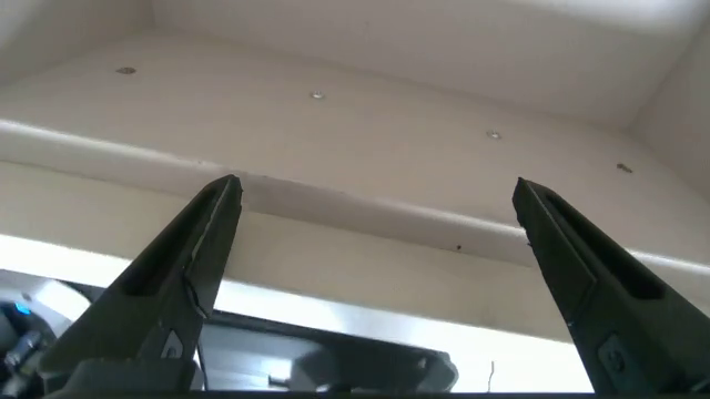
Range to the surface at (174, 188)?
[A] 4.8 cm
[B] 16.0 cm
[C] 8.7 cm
B
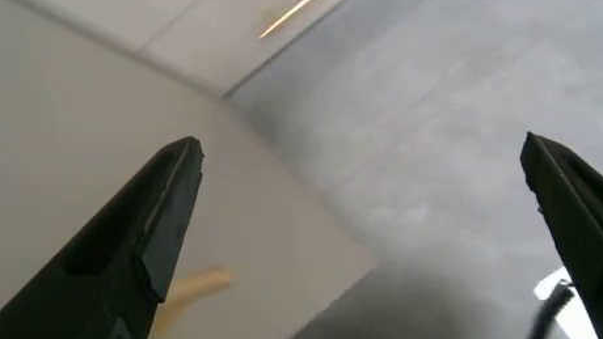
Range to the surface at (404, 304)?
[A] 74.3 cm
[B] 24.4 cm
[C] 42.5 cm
A
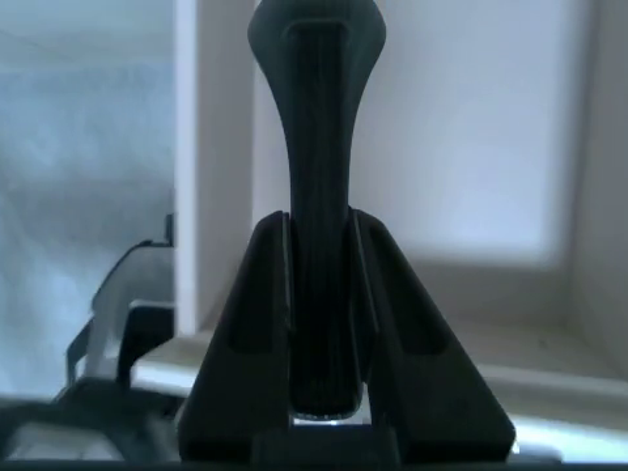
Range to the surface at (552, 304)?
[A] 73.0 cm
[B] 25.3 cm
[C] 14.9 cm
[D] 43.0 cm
D
